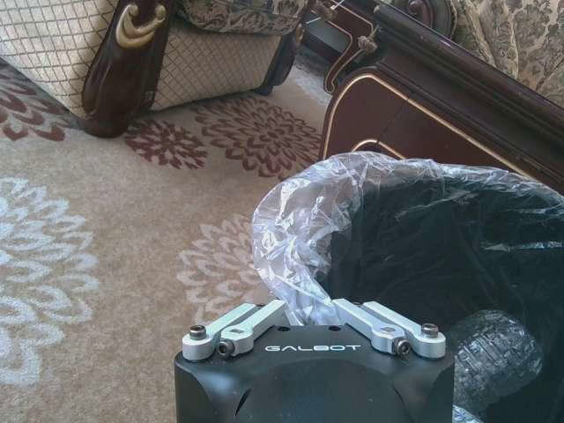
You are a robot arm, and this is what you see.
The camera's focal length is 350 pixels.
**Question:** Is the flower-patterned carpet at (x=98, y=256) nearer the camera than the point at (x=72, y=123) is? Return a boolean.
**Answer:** True

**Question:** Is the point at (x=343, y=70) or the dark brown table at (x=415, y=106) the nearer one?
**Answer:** The dark brown table at (x=415, y=106)

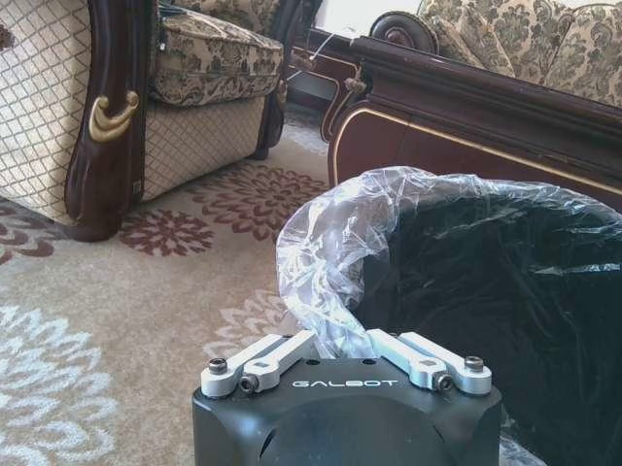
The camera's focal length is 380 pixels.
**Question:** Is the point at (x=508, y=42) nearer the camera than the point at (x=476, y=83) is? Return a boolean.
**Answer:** False

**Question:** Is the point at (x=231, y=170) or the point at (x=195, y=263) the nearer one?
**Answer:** The point at (x=195, y=263)

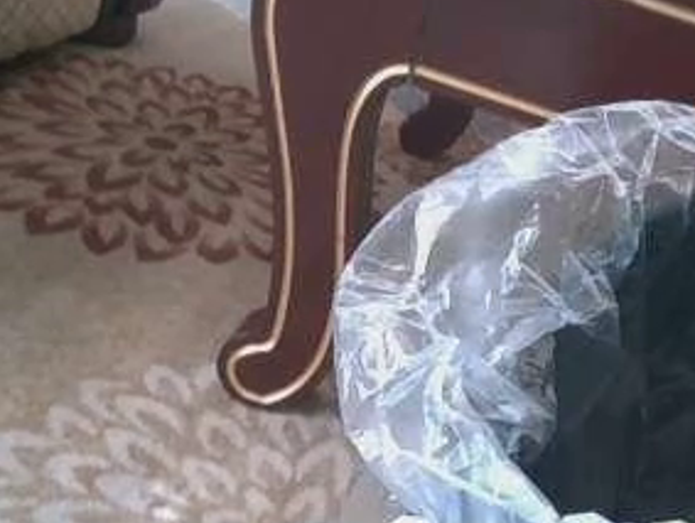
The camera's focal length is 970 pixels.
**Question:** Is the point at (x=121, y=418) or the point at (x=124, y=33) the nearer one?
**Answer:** The point at (x=121, y=418)

